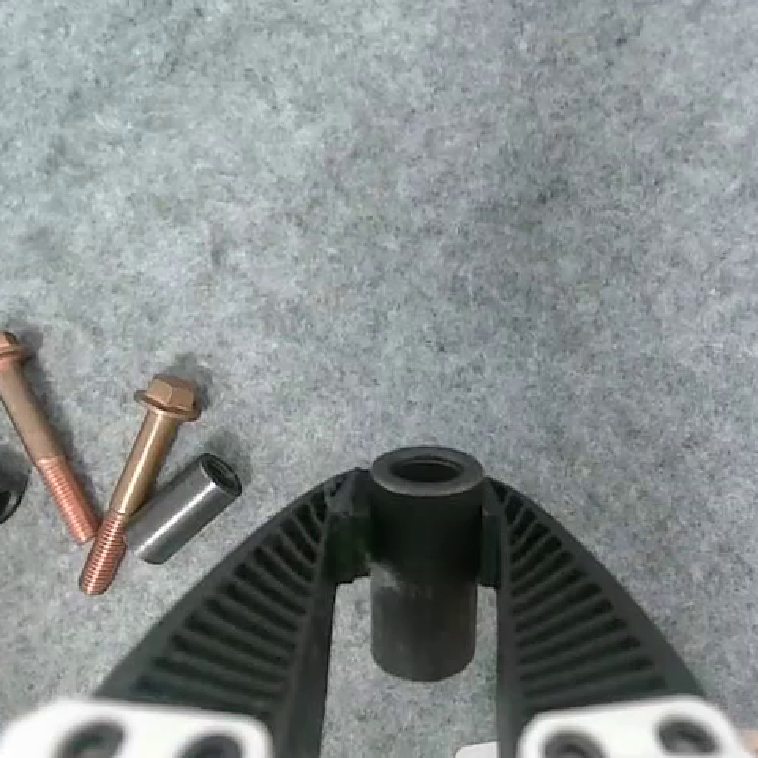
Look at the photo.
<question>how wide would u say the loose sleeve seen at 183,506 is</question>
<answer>around 1.7 centimetres</answer>
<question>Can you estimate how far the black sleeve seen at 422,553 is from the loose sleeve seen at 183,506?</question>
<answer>around 12.2 centimetres</answer>
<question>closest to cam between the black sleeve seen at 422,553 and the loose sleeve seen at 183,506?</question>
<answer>the black sleeve</answer>
